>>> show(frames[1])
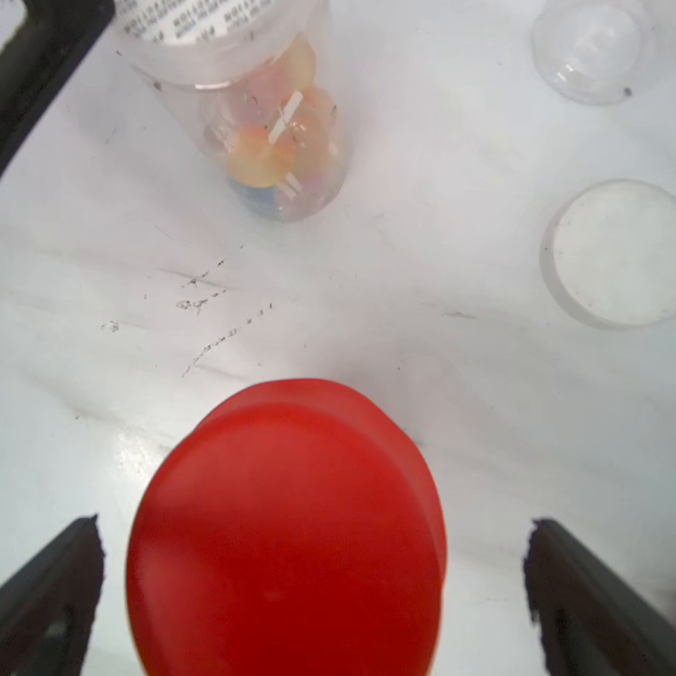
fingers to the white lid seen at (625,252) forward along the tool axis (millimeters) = 107
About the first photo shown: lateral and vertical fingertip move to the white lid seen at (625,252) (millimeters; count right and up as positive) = (+120, +18)
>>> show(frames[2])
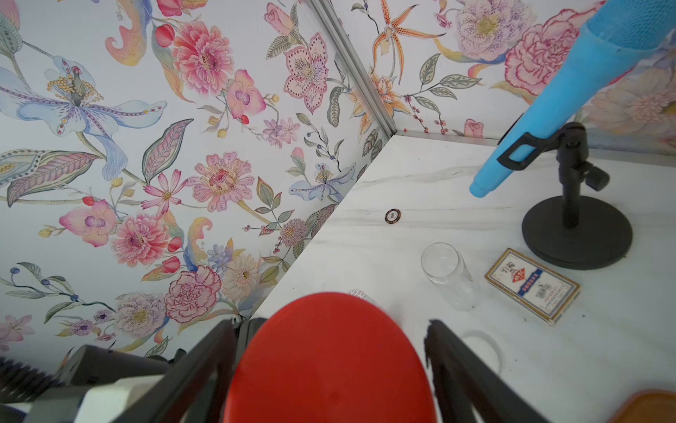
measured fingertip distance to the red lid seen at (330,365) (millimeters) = 22
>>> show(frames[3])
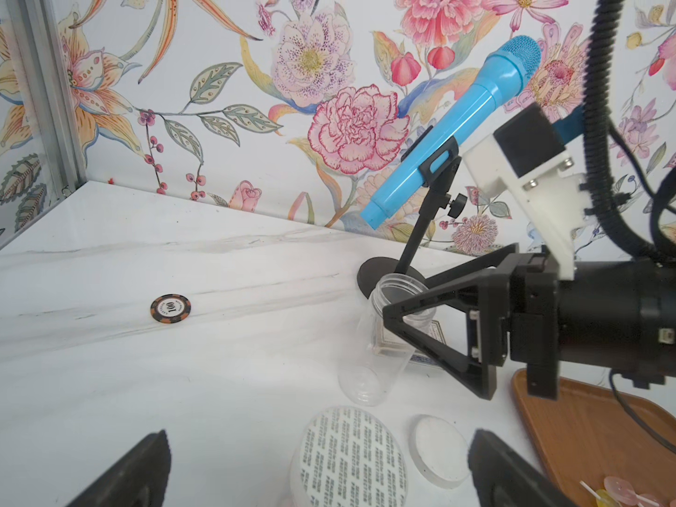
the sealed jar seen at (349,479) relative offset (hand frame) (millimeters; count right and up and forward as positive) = (+13, -53, +24)
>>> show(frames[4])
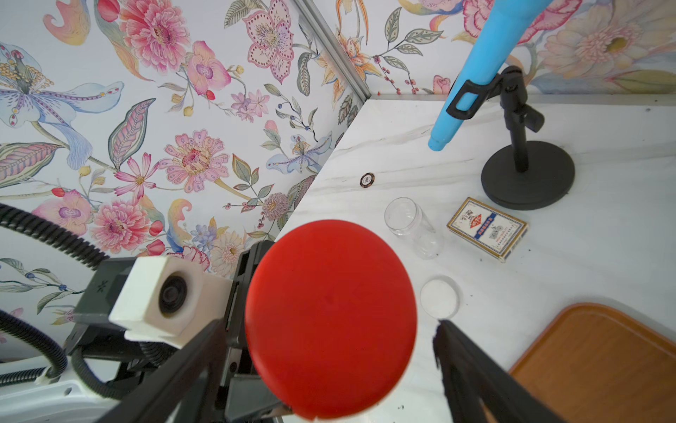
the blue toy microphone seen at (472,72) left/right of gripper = right
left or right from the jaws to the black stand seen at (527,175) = right
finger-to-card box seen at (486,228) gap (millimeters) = 356
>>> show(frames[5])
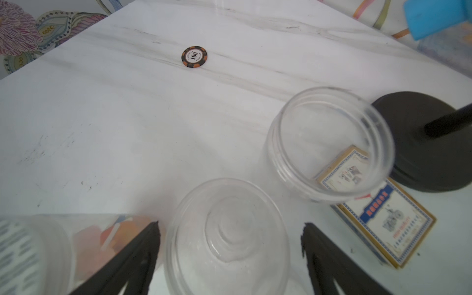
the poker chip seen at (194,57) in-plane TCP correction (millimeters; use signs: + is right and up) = (-58, +82)
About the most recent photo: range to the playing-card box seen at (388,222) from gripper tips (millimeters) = 151
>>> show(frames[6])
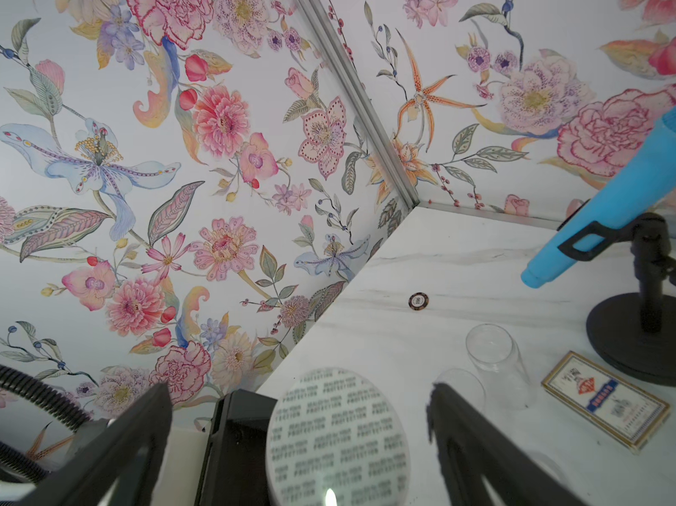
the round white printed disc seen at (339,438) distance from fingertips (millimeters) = 27
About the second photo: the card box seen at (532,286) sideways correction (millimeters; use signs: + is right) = +283
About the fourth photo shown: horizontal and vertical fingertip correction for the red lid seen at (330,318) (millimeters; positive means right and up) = (-1, +16)
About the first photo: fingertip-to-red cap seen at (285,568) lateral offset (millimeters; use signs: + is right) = -6
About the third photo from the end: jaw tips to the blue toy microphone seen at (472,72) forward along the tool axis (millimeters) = 220
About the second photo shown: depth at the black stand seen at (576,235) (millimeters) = 335
